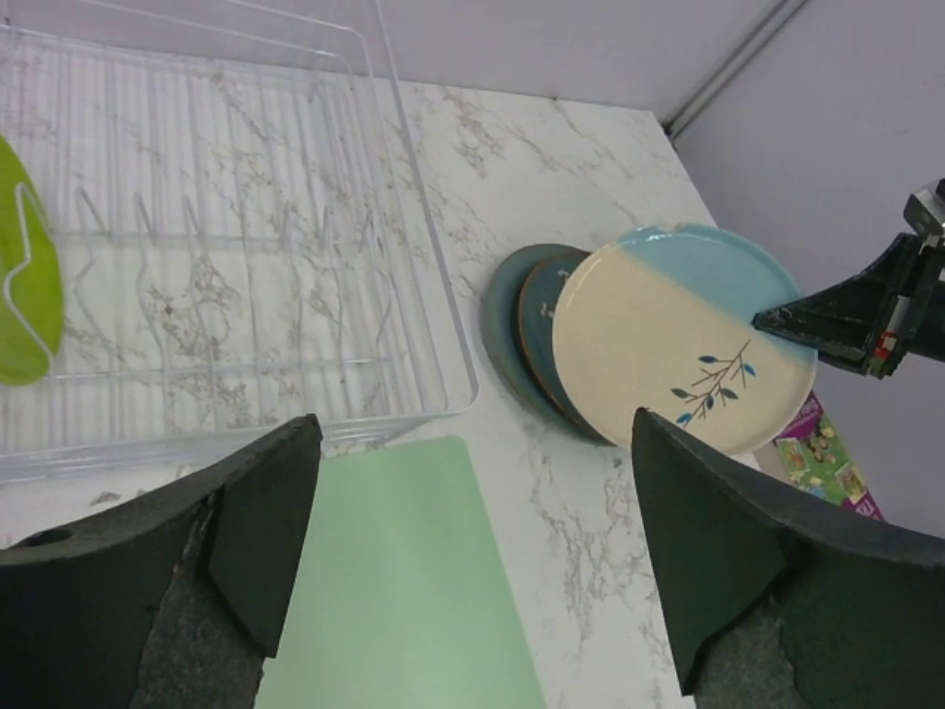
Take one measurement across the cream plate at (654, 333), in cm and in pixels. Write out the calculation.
Physical span: about 19.1 cm
Opposite edges: (554, 330), (793, 344)
Span in pixels = sqrt((793 - 554)^2 + (344 - 330)^2) = 239 px
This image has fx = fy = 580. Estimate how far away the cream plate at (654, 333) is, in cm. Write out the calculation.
Depth = focal length * physical span / span in pixels = 580 * 19.1 / 239 = 46.4 cm
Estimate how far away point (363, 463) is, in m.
0.436
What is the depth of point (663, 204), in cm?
77.4
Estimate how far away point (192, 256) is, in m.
0.446
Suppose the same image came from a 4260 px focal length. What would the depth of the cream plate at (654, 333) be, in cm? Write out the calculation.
Depth = focal length * physical span / span in pixels = 4260 * 19.1 / 239 = 340.4 cm
